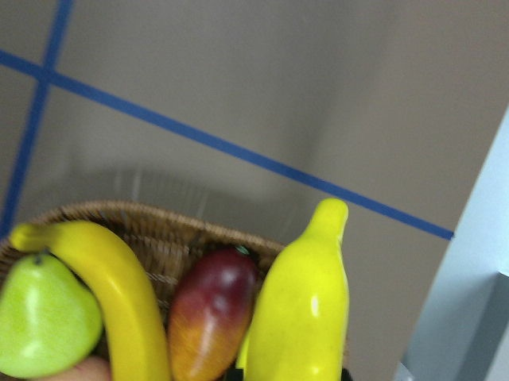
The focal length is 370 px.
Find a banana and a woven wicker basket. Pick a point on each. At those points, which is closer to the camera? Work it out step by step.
Banana: pixel (294, 340), depth: about 13.6 cm
Woven wicker basket: pixel (167, 240), depth: about 31.7 cm
Comparison: 13.6 < 31.7
Answer: banana
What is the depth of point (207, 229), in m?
0.30
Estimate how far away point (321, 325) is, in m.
0.14
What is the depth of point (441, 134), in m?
0.36
